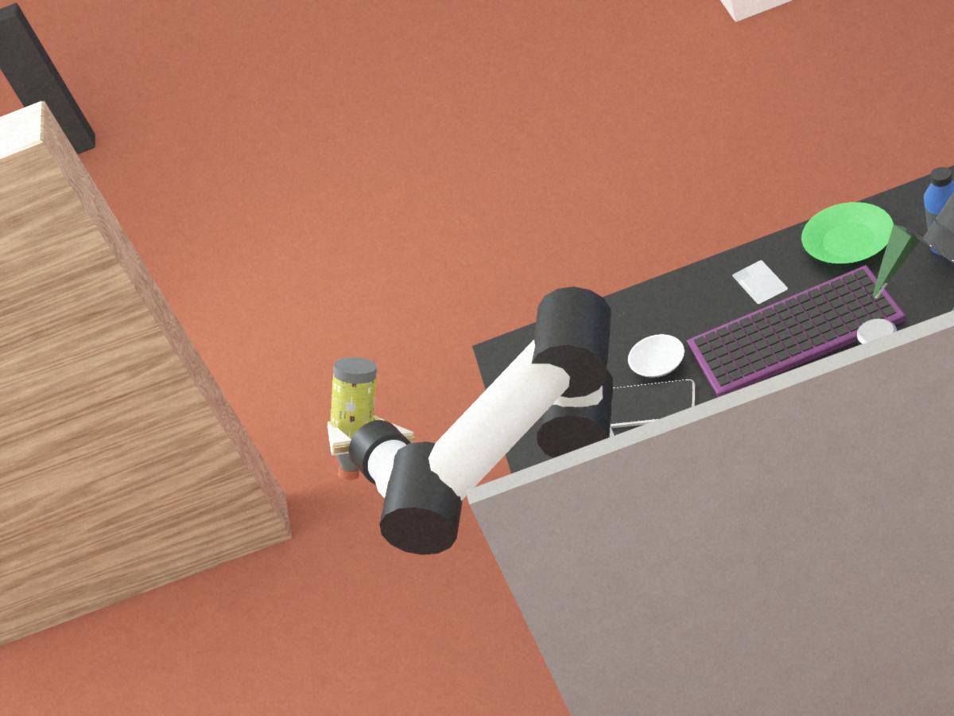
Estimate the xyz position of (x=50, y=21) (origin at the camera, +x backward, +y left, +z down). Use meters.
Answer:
(-5.272, 1.522, -1.198)

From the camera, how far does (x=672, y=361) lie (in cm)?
227.4

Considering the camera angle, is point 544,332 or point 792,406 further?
point 544,332

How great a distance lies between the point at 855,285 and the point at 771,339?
15.9 cm

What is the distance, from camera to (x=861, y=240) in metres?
2.335

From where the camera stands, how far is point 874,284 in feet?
7.357

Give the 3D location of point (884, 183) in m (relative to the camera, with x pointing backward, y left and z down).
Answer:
(-3.378, -0.931, -0.399)

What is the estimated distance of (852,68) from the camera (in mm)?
3706

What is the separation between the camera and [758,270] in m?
2.363

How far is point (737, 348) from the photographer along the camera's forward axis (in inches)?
88.01

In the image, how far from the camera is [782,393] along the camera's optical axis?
1512mm

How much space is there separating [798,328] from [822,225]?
0.779ft

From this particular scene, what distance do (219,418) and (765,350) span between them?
1184mm

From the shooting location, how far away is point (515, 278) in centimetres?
353.2

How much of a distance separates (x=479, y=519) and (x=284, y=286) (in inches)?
91.33

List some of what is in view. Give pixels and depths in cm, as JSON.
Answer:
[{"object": "bottle", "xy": [352, 402], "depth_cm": 205.4}, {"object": "keyboard", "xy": [791, 331], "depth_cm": 222.6}]

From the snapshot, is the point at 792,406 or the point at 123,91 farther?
the point at 123,91

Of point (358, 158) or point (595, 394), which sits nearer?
point (595, 394)
